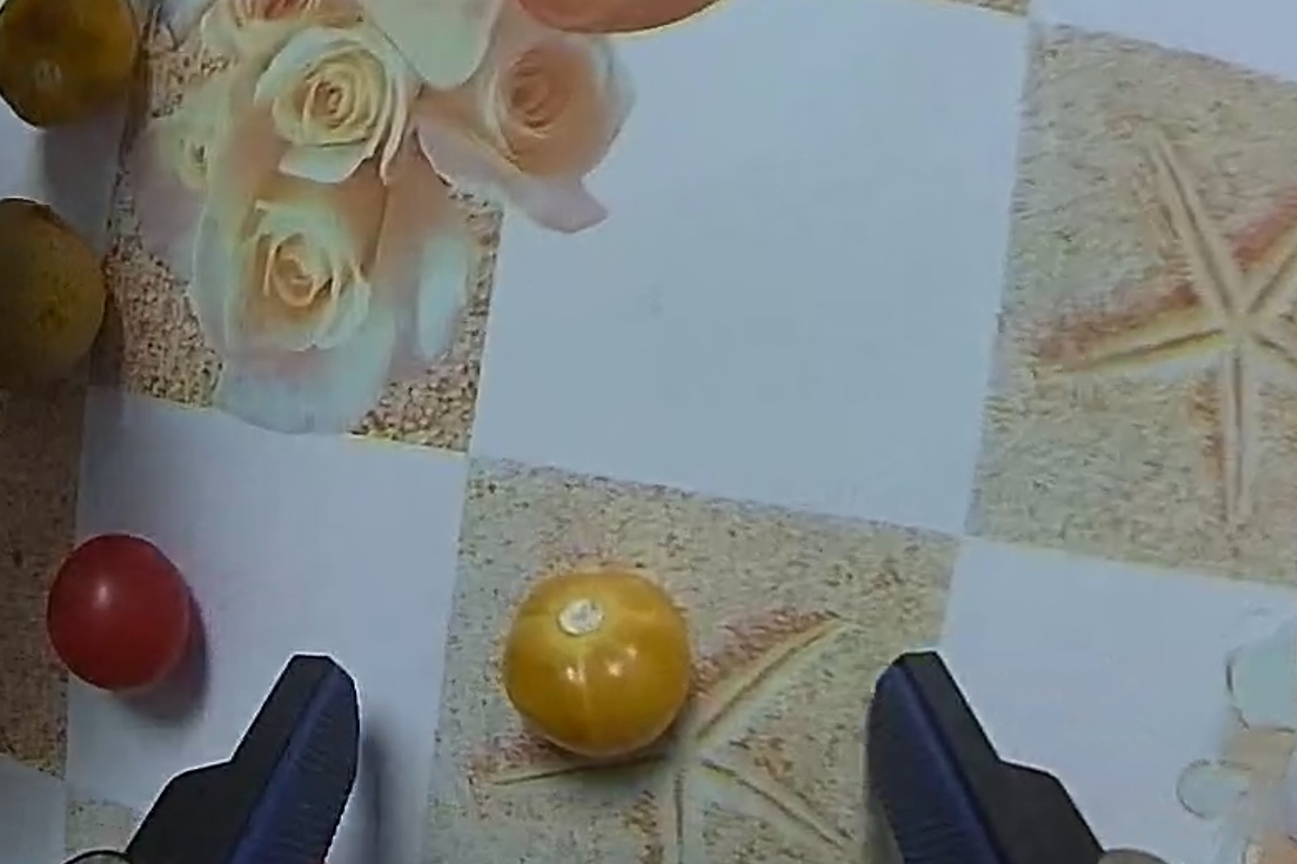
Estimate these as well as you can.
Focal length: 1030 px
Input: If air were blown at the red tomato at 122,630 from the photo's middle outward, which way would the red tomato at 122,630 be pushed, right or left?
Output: left
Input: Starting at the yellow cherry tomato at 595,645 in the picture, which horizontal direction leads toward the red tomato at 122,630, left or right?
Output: left
